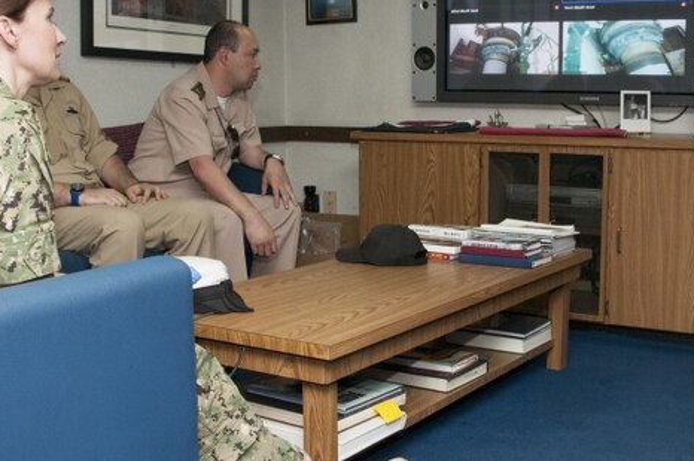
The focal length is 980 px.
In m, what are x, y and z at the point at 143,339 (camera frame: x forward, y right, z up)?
(1.52, -0.31, -0.17)

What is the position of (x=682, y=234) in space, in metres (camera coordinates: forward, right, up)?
(3.74, 1.30, -0.01)

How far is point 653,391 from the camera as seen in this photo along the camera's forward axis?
3.21 meters

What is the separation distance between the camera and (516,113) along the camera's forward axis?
4.72m

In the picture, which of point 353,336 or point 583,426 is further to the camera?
point 583,426

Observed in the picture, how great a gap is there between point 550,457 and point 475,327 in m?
0.78

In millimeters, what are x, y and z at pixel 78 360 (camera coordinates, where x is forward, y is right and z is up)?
(1410, -378, -183)

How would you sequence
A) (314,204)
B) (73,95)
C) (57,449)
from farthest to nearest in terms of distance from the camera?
1. (314,204)
2. (73,95)
3. (57,449)

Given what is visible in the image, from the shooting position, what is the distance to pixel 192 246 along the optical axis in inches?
143

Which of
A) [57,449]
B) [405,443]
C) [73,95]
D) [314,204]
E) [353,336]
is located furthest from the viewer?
[314,204]

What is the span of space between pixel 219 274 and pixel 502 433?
940 millimetres

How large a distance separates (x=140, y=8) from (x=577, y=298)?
2366 mm

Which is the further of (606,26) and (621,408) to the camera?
(606,26)

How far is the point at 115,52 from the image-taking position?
4.44 meters

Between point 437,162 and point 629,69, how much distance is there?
3.15ft

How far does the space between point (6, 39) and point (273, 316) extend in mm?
950

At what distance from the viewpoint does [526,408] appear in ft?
10.0

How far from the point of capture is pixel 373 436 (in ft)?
7.87

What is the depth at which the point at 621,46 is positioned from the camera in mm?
4315

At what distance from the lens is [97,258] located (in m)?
3.42

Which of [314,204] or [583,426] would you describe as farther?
[314,204]

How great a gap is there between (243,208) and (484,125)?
138 centimetres

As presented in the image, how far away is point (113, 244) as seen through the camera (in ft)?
11.1
